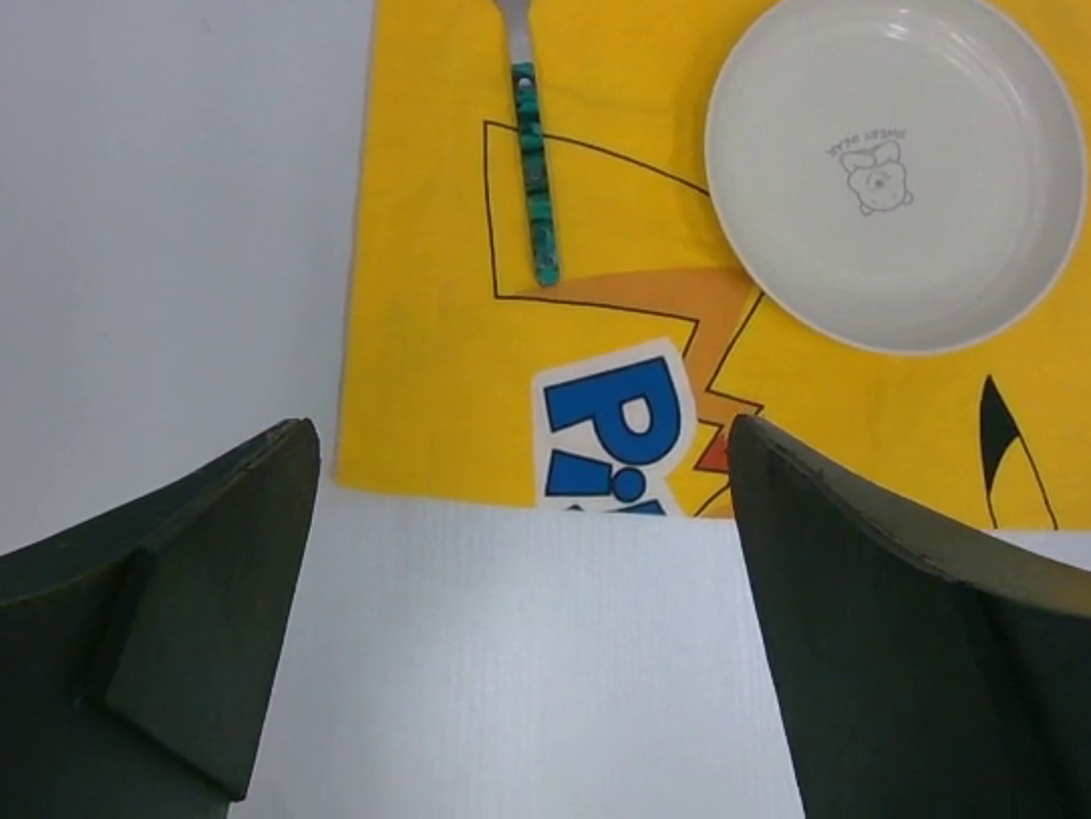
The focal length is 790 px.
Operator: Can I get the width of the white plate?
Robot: 19.9 cm
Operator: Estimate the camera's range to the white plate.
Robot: 41.3 cm
